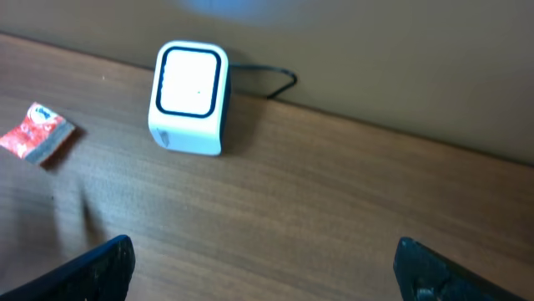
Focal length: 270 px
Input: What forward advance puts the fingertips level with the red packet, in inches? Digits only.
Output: 9.6
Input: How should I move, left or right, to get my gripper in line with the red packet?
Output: left
